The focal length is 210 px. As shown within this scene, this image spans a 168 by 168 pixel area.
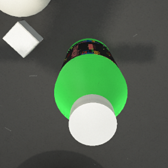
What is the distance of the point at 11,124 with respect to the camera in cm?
32.0

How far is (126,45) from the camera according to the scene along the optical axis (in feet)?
0.911

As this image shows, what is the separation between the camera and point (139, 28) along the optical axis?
0.270 m

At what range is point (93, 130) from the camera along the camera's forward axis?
0.445 feet

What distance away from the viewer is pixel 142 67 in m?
0.288

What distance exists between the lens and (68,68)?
170 mm

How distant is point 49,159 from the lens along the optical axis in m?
0.341

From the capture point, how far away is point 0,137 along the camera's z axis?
1.075 ft
